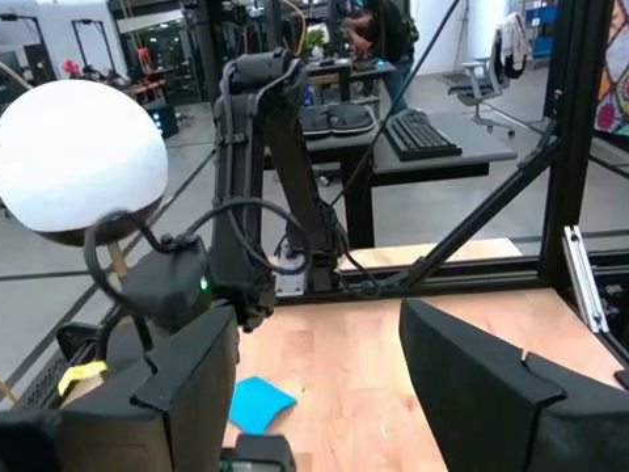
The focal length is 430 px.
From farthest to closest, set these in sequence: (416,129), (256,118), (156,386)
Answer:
(416,129)
(256,118)
(156,386)

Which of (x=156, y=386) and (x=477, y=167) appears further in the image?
(x=477, y=167)

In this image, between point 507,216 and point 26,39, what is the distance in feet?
16.482

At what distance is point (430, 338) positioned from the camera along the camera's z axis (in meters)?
0.090

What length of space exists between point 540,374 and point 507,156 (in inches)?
46.48

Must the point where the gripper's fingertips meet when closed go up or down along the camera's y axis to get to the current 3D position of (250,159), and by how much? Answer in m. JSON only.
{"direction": "up", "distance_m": 0.096}

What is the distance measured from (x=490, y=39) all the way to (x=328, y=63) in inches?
90.20

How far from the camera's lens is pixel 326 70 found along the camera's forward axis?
3.034 metres

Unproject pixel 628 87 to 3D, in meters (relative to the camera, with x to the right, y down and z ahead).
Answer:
(2.404, -1.146, 3.477)

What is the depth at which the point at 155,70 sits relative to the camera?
5.097 meters

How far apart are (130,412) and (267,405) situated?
0.498 meters

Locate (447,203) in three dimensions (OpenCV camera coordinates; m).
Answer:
(0.916, -0.223, 3.048)

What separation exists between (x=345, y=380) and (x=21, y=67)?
17.179 feet

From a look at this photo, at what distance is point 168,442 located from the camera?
2.25 inches

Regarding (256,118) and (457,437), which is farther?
(256,118)

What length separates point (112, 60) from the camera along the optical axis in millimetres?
4831

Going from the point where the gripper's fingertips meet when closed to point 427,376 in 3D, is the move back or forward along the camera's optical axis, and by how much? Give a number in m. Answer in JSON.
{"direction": "back", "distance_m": 0.018}

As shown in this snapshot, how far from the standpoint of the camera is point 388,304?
697mm

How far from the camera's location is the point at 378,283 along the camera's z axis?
2.326ft

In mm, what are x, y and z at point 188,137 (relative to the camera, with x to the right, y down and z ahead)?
(-1728, -1346, 5650)

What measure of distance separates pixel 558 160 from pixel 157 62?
5408 millimetres

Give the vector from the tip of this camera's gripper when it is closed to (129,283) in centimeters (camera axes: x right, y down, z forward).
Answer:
(-15.2, 1.9, 22.5)

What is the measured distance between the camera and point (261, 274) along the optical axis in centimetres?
41.2

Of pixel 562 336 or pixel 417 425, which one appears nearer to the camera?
pixel 417 425

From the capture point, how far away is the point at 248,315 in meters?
0.395

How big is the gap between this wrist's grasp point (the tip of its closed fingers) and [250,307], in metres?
0.291

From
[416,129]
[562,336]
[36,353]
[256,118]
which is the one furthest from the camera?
[36,353]
